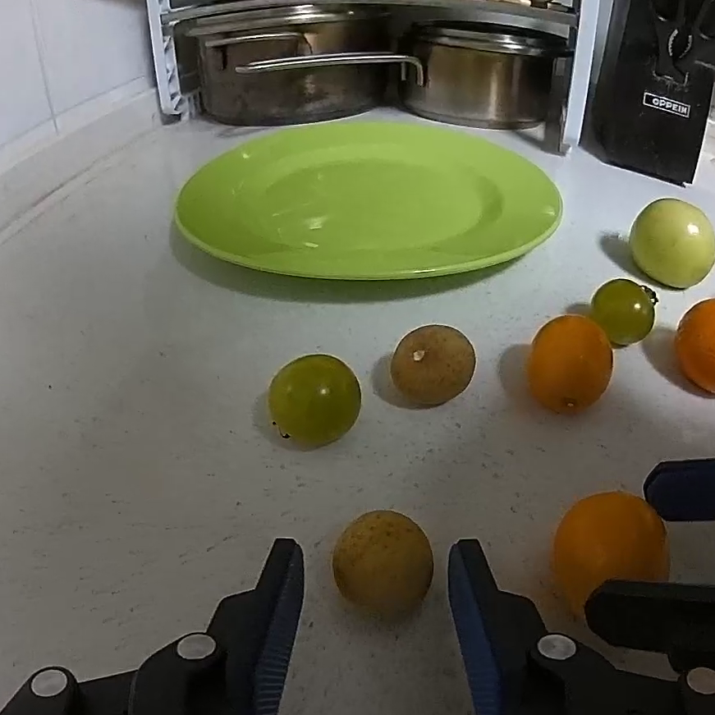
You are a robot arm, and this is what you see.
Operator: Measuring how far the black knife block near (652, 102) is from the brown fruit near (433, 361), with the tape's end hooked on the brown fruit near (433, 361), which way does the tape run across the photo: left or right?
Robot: right
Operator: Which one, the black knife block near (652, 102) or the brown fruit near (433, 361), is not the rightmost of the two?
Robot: the brown fruit
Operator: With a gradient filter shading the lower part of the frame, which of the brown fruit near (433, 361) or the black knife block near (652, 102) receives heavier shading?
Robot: the brown fruit
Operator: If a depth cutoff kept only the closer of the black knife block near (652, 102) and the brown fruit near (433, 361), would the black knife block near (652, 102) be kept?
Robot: no
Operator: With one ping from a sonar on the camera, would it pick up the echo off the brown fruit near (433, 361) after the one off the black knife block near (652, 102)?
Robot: no
